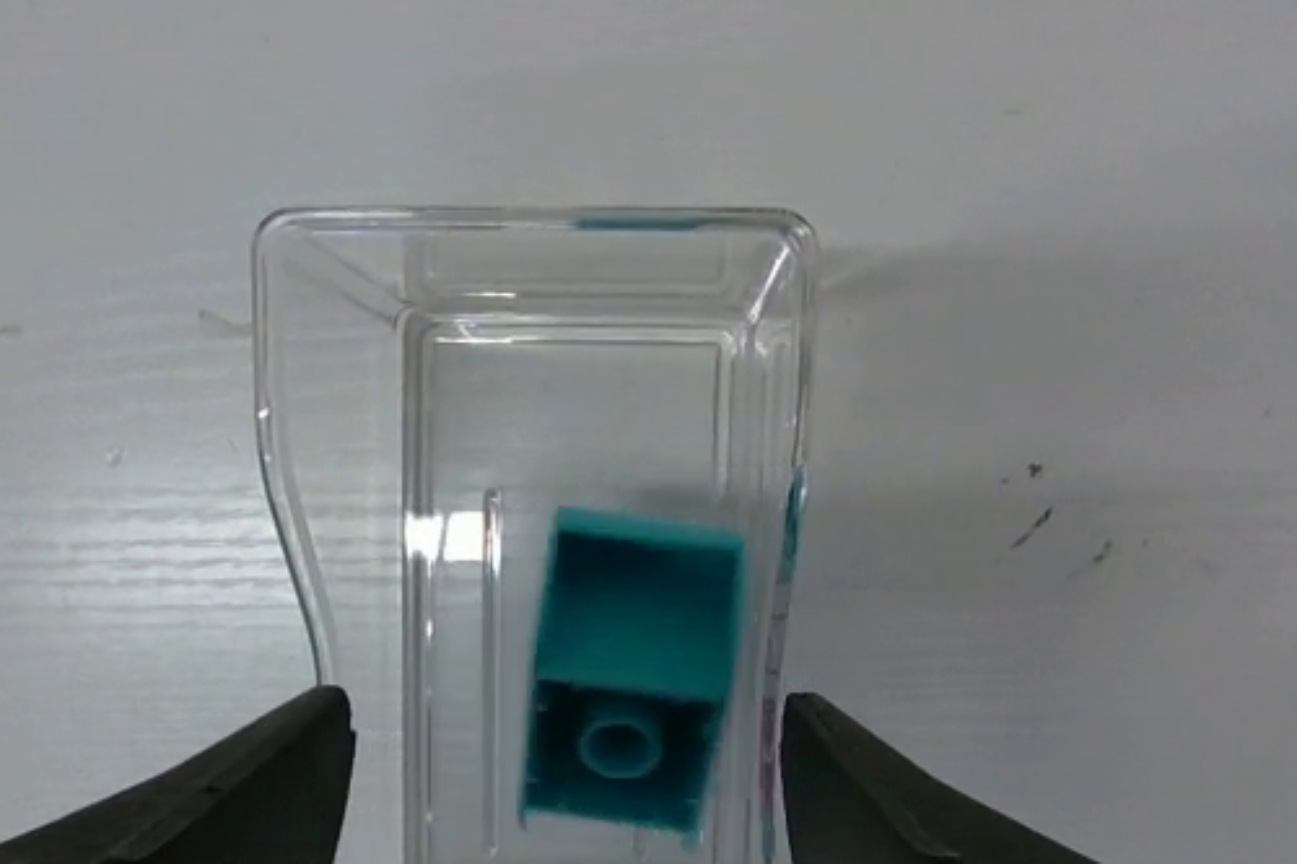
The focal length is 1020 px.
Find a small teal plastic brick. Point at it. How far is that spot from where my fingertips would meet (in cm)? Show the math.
Where the fingertips would meet: pixel (561, 715), depth ~ 14.9 cm
Small teal plastic brick: pixel (644, 592), depth ~ 17.6 cm
Forward = object depth - fingertip depth = 17.6 - 14.9 = 2.7 cm
Right of the fingertips ~ 1.3 cm
Down from the fingertips ~ -1.8 cm
Distance = sqrt(forward**2 + right**2 + down**2) = sqrt(2.7**2 + 1.3**2 + (-1.8)**2) = 3.5 cm
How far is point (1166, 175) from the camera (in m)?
0.194
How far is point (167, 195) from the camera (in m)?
0.209
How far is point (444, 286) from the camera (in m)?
0.206
